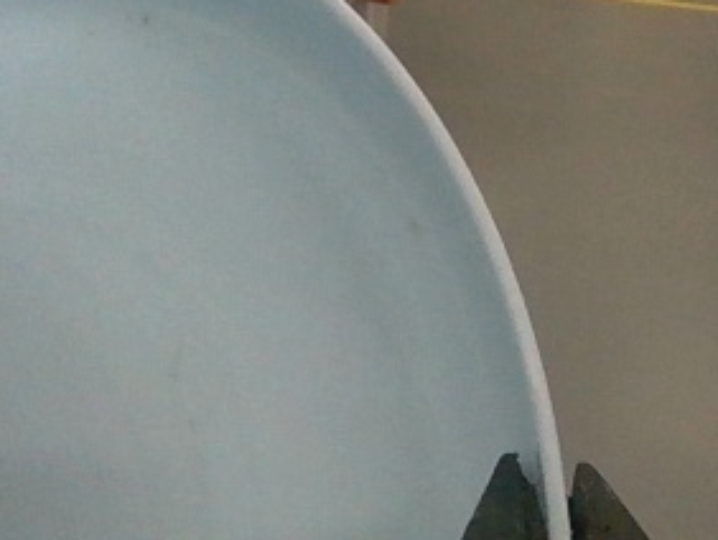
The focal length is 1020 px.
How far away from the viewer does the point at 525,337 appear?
9.4 cm

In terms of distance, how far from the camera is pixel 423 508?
10.1cm

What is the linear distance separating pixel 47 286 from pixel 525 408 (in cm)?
7.3

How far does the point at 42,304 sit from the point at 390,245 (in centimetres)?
5.0

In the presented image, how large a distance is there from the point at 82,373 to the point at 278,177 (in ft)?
0.116

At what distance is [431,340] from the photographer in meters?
0.102

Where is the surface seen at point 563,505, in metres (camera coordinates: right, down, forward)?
(0.018, 0.020, 0.086)

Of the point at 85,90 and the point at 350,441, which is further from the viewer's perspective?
the point at 85,90

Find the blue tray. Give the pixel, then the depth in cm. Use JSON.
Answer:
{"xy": [54, 396], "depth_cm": 13.4}

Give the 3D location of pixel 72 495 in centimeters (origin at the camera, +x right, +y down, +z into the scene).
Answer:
(-3.5, 2.8, 12.9)

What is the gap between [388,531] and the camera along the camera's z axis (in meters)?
0.102

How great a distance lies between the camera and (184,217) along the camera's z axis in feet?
0.436

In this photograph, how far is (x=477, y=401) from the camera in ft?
0.324

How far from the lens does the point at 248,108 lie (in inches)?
5.14

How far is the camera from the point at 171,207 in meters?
0.134

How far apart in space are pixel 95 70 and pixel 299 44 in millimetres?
34
